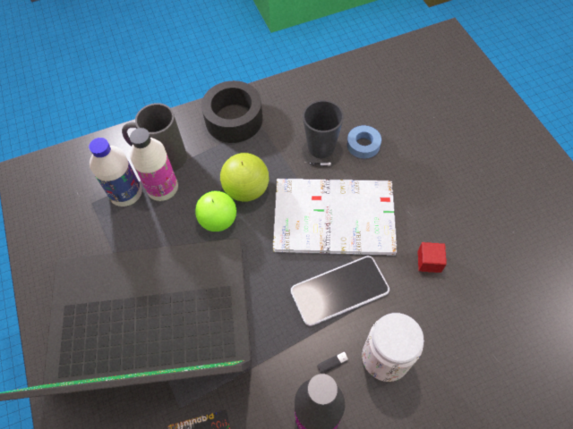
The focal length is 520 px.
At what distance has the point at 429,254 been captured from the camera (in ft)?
2.67

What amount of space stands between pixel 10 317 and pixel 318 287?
53.19 inches

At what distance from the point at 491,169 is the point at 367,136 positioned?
0.23 m

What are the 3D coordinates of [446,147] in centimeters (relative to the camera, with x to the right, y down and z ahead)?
(29.3, -12.2, 95.4)

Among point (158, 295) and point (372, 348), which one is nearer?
point (372, 348)

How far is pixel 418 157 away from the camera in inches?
37.19

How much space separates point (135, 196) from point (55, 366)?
305mm

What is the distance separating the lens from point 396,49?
3.529 feet

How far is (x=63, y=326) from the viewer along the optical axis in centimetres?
79.2

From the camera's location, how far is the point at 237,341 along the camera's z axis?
776 millimetres

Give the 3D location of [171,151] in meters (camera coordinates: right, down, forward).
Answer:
(-0.200, -0.110, 0.894)

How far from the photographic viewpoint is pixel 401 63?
105.7 centimetres

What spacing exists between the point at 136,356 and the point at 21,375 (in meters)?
1.10

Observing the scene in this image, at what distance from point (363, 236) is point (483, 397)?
0.29m

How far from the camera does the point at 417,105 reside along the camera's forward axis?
1.00 meters

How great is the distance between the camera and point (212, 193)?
2.788 ft

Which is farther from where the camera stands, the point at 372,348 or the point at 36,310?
the point at 36,310

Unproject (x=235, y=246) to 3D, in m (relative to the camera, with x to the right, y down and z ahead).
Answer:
(-0.083, 0.052, 0.853)

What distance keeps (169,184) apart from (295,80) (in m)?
0.35

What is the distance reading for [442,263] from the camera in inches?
31.72
